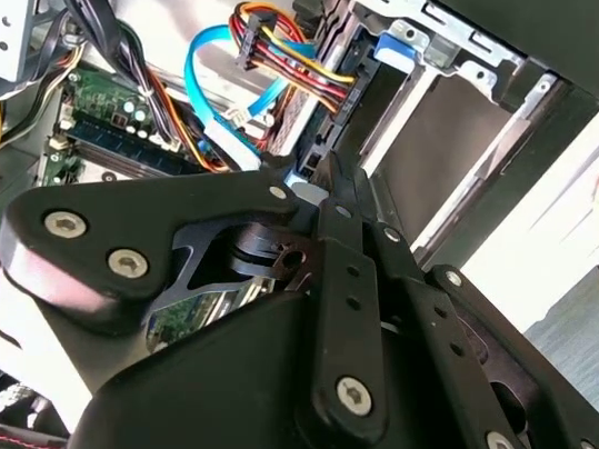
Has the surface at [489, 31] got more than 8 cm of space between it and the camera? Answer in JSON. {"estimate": true}
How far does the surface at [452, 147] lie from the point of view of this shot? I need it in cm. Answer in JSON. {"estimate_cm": 26.2}
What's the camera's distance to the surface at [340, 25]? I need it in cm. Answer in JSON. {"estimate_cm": 21.9}
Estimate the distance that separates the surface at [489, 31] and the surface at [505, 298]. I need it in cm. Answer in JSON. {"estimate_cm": 37.9}
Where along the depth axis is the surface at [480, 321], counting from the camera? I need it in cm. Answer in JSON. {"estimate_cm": 10.5}
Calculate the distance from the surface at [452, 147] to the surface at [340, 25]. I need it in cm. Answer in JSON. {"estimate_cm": 10.0}
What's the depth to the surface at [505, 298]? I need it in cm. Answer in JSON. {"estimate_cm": 47.1}
